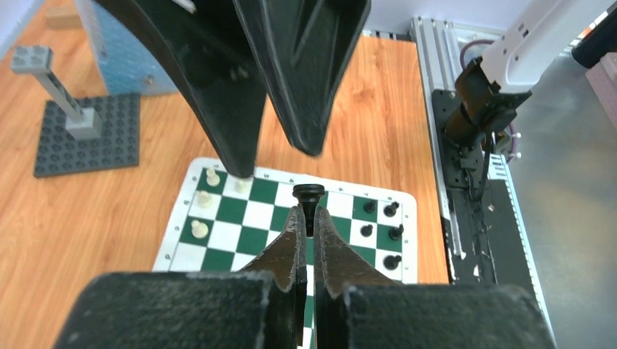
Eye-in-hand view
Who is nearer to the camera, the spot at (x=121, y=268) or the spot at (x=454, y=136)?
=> The spot at (x=121, y=268) is the nearer one.
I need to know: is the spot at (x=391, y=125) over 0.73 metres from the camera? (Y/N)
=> N
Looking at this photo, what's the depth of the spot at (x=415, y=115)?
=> I'd say 0.554 metres.
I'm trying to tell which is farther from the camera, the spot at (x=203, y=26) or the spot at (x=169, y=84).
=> That's the spot at (x=169, y=84).
